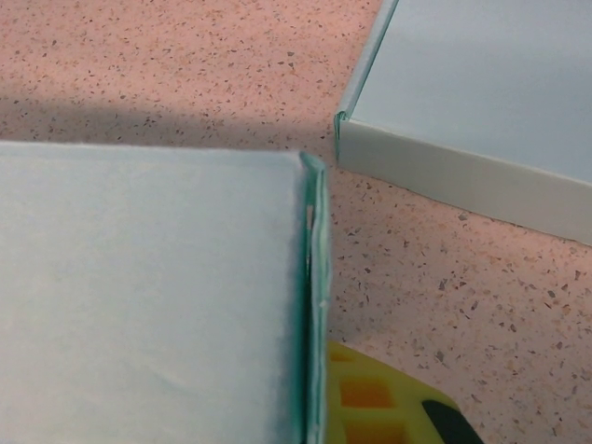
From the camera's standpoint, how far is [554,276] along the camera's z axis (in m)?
0.166

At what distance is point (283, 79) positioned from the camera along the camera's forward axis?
22.4 cm

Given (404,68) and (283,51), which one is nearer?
(404,68)

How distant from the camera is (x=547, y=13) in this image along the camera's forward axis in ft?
0.554

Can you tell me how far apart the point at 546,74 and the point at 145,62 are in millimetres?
228

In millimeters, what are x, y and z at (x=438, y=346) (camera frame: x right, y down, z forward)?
(63, 55, 159)

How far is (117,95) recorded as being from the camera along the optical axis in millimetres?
233

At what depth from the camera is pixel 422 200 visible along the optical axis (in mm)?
186

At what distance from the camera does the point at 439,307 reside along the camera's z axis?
0.543 feet

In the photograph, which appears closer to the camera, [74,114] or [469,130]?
[469,130]

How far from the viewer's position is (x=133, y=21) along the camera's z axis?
0.843 feet

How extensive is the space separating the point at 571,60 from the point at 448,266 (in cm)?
10.4

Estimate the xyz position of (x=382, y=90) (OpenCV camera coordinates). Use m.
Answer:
(0.039, -0.059, 0.164)

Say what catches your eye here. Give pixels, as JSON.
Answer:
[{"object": "box panel", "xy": [137, 297]}]

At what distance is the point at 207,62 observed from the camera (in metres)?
0.235

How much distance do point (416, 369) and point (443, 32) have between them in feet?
0.511

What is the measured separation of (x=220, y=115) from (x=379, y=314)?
0.475ft

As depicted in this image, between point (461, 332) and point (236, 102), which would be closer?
point (461, 332)
